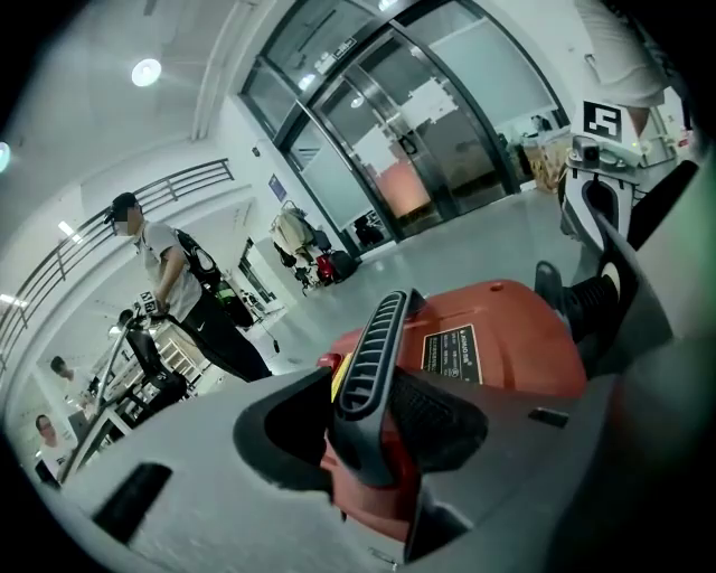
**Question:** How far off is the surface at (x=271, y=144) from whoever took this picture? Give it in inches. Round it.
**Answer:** about 92 inches

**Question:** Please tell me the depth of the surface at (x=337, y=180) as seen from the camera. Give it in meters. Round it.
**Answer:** about 2.44 meters

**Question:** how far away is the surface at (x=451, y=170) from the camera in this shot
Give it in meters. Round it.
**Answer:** about 1.62 meters

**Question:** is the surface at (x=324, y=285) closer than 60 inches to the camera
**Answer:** no

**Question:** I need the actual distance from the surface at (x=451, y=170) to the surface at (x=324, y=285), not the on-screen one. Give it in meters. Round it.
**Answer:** about 2.64 meters

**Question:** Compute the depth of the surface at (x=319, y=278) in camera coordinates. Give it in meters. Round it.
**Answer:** about 2.88 meters

